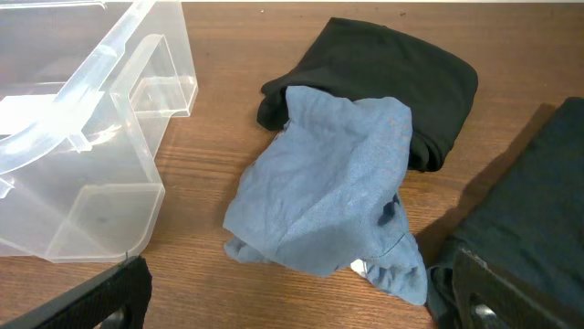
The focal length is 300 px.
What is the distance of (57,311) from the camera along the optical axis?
0.202 ft

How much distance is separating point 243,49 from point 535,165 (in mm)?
377

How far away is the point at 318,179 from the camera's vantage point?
19.1 cm

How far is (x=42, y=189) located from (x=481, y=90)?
1.405 feet

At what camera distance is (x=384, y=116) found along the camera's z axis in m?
0.20

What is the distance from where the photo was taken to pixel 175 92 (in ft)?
1.01

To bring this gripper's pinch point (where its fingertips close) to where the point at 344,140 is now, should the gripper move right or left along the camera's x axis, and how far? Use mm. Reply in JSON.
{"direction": "right", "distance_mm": 36}

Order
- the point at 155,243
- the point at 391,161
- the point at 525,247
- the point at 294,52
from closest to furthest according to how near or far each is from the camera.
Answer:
the point at 391,161
the point at 525,247
the point at 155,243
the point at 294,52

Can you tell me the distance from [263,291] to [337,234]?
0.08 m

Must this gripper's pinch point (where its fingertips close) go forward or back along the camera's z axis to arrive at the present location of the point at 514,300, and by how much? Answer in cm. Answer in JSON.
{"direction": "back", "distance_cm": 2.8}

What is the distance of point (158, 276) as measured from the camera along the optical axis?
0.22m

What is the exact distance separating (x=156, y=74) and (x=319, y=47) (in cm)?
19.5

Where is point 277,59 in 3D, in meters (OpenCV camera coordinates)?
(-0.016, -0.145, 0.415)

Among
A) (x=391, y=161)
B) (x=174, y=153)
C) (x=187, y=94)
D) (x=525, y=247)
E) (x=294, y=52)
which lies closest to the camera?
(x=391, y=161)

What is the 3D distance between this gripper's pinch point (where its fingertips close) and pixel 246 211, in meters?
0.11

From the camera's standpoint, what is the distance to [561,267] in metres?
0.20

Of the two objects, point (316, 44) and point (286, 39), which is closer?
point (316, 44)

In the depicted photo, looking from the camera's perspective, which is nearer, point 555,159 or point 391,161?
point 391,161

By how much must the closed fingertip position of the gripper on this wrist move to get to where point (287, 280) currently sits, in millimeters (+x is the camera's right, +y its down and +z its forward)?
(-1, 50, 122)

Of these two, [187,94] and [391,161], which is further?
[187,94]

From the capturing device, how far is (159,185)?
27.1 cm

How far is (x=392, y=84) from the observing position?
0.29 metres

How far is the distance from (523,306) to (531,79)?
1.350ft

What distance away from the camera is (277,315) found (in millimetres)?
201

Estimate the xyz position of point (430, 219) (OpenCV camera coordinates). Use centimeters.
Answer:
(11.6, 4.6, 24.4)

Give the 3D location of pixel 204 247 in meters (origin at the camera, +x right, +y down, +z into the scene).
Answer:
(-0.068, 0.067, 0.236)

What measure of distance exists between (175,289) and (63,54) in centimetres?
33.9
